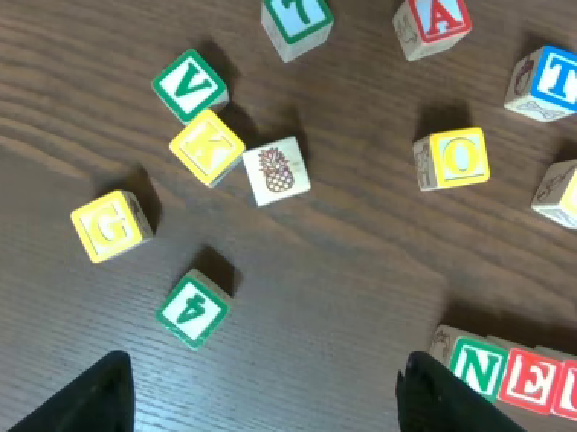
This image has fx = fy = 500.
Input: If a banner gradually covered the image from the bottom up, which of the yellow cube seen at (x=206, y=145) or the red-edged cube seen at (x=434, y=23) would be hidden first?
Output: the yellow cube
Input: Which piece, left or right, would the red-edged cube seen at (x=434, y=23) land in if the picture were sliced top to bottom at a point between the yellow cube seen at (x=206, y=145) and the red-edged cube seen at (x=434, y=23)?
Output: right
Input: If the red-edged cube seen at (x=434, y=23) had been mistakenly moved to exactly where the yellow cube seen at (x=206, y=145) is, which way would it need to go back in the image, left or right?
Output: right
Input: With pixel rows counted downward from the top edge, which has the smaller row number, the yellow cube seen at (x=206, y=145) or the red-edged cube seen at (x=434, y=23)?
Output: the red-edged cube
